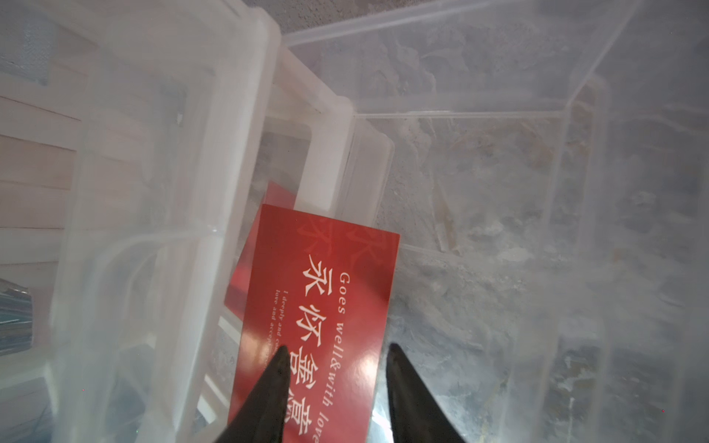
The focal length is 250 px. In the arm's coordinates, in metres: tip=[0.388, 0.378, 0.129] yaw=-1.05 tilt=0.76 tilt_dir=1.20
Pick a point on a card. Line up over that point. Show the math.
Card: at (322, 298)
Spot straight below the gripper: (376, 333)
Error right in the picture ≈ -0.033 m
Error up in the picture ≈ 0.013 m
Picture right, in the arm's axes = (cos(yaw), sin(yaw)) = (cos(-1.05), sin(-1.05)) = (0.498, -0.867)
Picture up, in the arm's axes = (-sin(yaw), cos(yaw)) = (0.867, 0.498)
Move = error right × picture right + error up × picture up = -0.033 × (0.498, -0.867) + 0.013 × (0.867, 0.498) = (-0.005, 0.035) m
Target = tip + move = (0.388, 0.378) + (-0.005, 0.035) = (0.383, 0.413) m
Distance to move = √((-0.005)² + 0.035²) = 0.035 m
Already lined up (within 0.02 m)? 0.035 ≥ 0.02, so no
